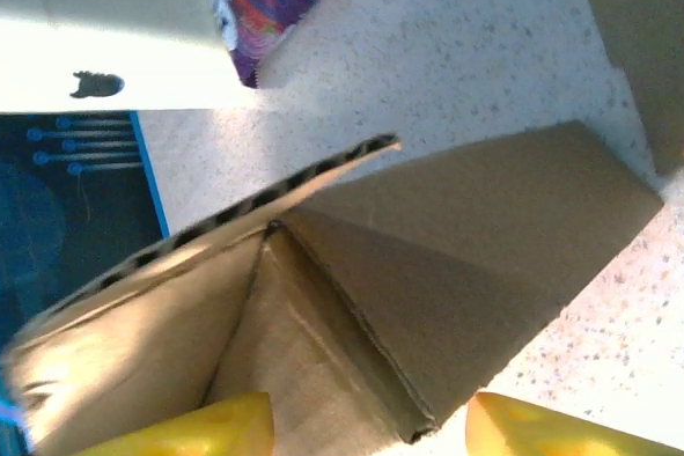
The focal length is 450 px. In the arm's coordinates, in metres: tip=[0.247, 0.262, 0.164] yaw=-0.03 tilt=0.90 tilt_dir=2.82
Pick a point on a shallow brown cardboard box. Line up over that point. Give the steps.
Shallow brown cardboard box: at (369, 302)
Going straight down, the gripper lands at: (369, 417)
Error right in the picture ≈ 0.002 m
Error up in the picture ≈ 0.026 m
Picture right, in the arm's axes = (cos(yaw), sin(yaw)) = (cos(-0.03), sin(-0.03)) = (1.000, -0.030)
Picture up, in the arm's axes = (-sin(yaw), cos(yaw)) = (0.030, 1.000)
Move = error right * picture right + error up * picture up = 0.002 * (1.000, -0.030) + 0.026 * (0.030, 1.000) = (0.003, 0.026) m
New position = tip + move = (0.247, 0.262) + (0.003, 0.026) = (0.250, 0.288) m
Distance to move = sqrt(0.003^2 + 0.026^2) = 0.026 m
Lined up before moving (within 0.02 m)? 0.026 >= 0.02, so no
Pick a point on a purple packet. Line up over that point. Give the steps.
Purple packet: at (259, 1)
Going straight down, the gripper lands at: (369, 417)
Error right in the picture ≈ -0.249 m
Error up in the picture ≈ 0.154 m
Picture right, in the arm's axes = (cos(yaw), sin(yaw)) = (cos(-0.03), sin(-0.03)) = (1.000, -0.030)
Picture up, in the arm's axes = (-sin(yaw), cos(yaw)) = (0.030, 1.000)
Move = error right * picture right + error up * picture up = -0.249 * (1.000, -0.030) + 0.154 * (0.030, 1.000) = (-0.244, 0.161) m
New position = tip + move = (0.247, 0.262) + (-0.244, 0.161) = (0.003, 0.423) m
Distance to move = sqrt((-0.244)^2 + 0.161^2) = 0.292 m
Lined up before moving (within 0.02 m)? 0.292 >= 0.02, so no
